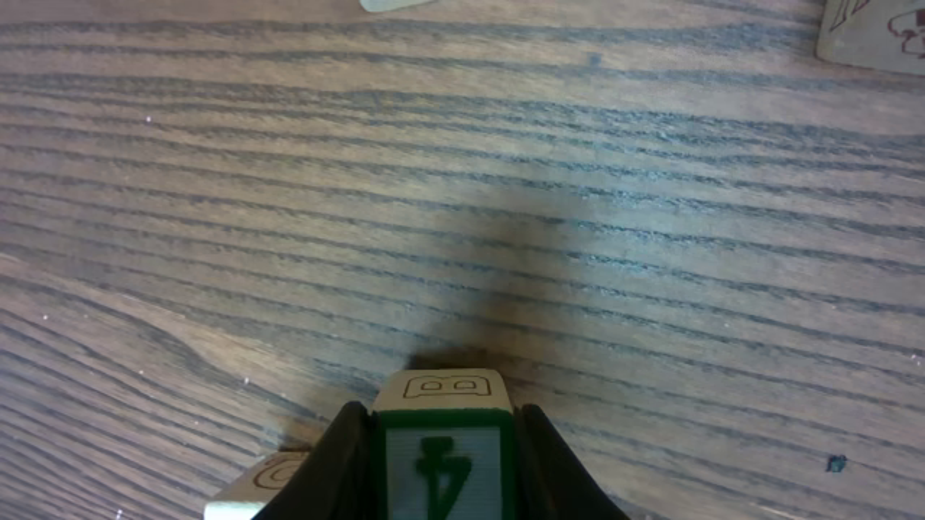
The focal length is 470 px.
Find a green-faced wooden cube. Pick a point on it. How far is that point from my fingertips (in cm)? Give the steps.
Where the fingertips would meet: at (457, 430), depth ≈ 9.5 cm
Green-faced wooden cube: at (444, 426), depth ≈ 8.4 cm
Forward = object depth - fingertip depth = 8.4 - 9.5 = -1.1 cm
Right of the fingertips ≈ -0.2 cm
Down from the fingertips ≈ -0.5 cm
Total distance = √(forward² + right² + down²) = √((-1.1)² + (-0.2)² + (-0.5)²) = 1.2 cm
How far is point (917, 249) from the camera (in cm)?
11.3
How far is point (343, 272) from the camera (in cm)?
13.3
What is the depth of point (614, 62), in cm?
12.5
